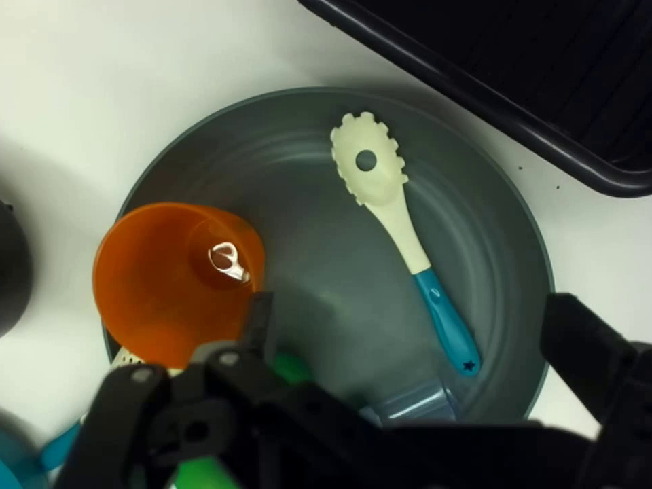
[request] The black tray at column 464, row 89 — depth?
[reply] The depth is 25.1 centimeters.
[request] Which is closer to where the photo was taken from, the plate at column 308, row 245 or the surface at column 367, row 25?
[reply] The surface at column 367, row 25 sits closer.
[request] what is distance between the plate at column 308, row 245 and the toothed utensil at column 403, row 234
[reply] Best guess: 5.7 centimeters.
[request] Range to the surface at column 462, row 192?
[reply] I'd estimate 27.2 centimeters.
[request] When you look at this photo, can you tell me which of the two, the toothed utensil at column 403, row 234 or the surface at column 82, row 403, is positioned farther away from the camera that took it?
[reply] The surface at column 82, row 403, I'd say.
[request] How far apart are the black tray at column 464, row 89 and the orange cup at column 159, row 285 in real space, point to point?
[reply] About 18.9 centimeters.
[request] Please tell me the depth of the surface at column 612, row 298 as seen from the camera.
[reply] Close to 29.5 centimeters.
